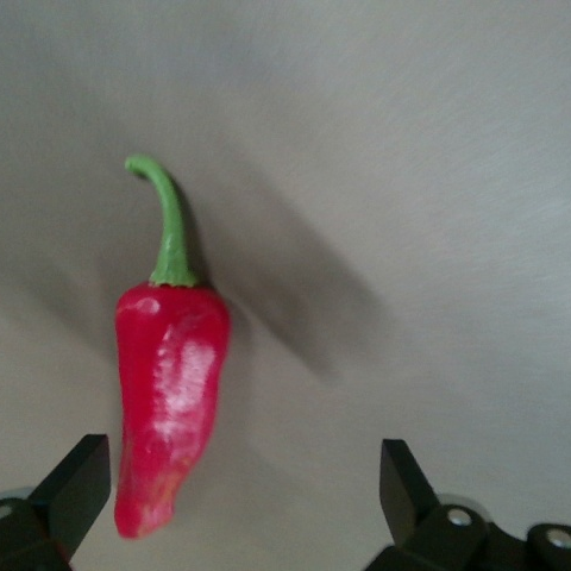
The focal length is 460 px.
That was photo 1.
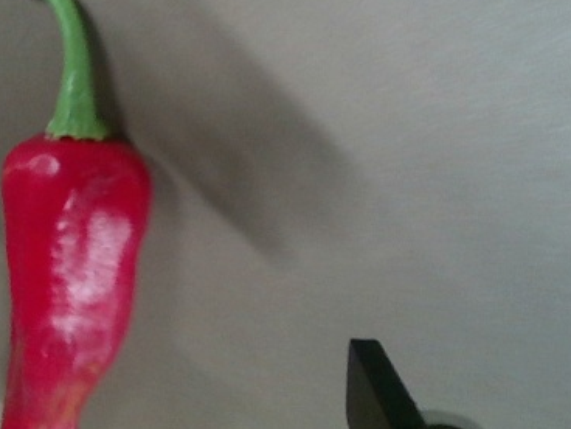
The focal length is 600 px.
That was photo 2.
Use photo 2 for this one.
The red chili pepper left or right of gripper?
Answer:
Left
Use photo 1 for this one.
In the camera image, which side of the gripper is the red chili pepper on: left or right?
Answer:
Left
